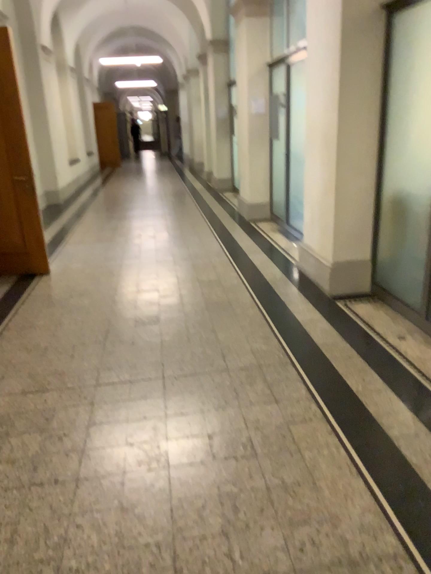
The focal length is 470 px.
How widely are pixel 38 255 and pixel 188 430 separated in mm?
3235

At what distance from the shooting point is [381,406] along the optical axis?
2.50 meters

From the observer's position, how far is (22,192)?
4.73 m

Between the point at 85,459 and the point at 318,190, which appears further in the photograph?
the point at 318,190

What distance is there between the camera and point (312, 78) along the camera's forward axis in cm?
395

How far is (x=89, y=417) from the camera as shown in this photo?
253 centimetres

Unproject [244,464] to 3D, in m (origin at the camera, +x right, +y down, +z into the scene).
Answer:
(0.13, 0.80, 2.13)

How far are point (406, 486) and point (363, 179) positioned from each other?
2.55m

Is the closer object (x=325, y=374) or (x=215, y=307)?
(x=325, y=374)

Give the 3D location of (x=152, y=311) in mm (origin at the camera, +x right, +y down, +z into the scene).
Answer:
(-525, 217, 3912)

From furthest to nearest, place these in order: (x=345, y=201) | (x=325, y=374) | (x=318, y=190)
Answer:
(x=318, y=190) → (x=345, y=201) → (x=325, y=374)

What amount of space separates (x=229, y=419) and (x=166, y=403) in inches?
15.0

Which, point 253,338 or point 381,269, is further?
point 381,269

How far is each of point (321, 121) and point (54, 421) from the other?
3026 mm

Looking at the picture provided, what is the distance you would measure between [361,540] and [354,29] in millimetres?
3320

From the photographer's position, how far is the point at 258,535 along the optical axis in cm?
176

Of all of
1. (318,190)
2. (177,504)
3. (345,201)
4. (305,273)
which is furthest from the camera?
(305,273)

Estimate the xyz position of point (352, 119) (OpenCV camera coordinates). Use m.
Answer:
(1.04, -1.28, 3.65)

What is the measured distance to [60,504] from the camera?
1.95m

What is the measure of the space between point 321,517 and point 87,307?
2802mm

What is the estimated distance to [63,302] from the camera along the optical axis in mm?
4227

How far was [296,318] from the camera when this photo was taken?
367 centimetres

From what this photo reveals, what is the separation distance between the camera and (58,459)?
221 cm
